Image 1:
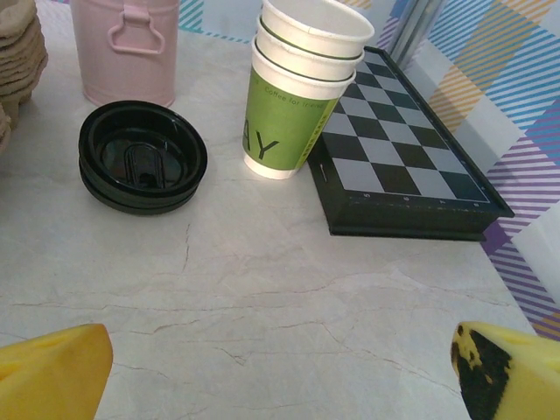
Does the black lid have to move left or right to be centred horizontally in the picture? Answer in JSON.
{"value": "right"}
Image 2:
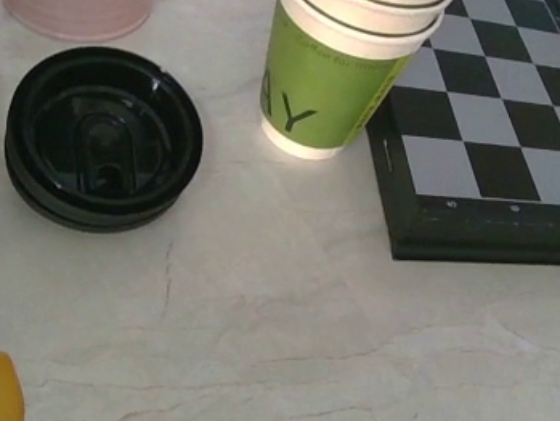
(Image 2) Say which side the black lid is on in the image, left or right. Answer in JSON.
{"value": "left"}
